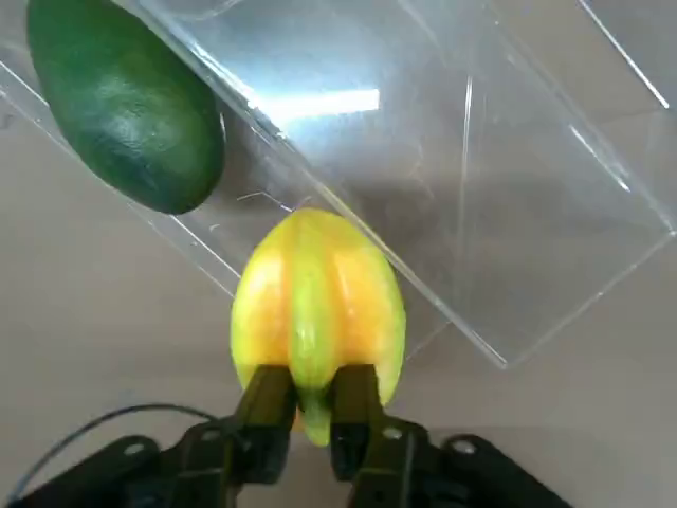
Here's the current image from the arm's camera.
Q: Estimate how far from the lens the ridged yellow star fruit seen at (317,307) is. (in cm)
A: About 14.5 cm.
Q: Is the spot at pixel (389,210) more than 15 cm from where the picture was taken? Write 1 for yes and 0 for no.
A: 1
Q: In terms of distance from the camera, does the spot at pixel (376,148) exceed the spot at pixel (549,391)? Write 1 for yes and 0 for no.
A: 0
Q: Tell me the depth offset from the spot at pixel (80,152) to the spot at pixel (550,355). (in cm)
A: Close to 10.0 cm.
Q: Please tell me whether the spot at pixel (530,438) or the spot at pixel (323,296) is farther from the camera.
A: The spot at pixel (530,438) is the farther one.
